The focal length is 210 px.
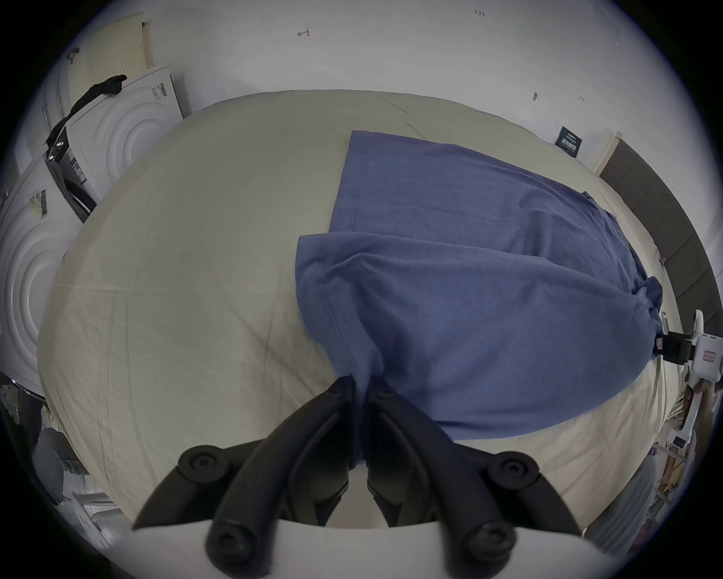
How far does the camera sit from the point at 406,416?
71mm

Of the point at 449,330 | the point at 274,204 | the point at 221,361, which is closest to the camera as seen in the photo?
the point at 221,361

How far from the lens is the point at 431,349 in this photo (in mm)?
132

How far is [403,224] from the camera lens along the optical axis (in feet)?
0.577

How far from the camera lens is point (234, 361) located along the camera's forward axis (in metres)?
0.115

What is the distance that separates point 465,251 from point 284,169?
21.1 centimetres

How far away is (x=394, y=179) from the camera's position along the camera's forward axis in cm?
20.5

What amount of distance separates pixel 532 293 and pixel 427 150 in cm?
21.7

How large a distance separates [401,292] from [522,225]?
183 mm

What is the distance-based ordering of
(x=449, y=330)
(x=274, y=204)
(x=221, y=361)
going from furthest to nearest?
(x=274, y=204) → (x=449, y=330) → (x=221, y=361)

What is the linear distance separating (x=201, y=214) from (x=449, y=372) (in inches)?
10.68

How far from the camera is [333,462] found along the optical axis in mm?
68

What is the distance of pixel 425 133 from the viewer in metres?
0.288

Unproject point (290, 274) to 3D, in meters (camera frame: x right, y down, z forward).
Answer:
(-0.050, -0.011, 0.146)

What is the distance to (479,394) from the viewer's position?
0.404ft

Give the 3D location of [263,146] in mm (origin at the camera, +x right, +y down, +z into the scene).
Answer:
(-145, -211, 246)

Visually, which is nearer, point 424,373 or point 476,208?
point 424,373

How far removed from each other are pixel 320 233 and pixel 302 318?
0.072 meters

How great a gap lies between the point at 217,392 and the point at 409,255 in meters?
0.167

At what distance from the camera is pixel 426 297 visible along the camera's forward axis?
0.146 meters

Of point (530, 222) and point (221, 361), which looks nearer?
point (221, 361)

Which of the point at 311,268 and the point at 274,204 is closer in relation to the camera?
the point at 311,268

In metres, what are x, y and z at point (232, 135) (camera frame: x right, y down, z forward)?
(-0.245, -0.293, 0.285)
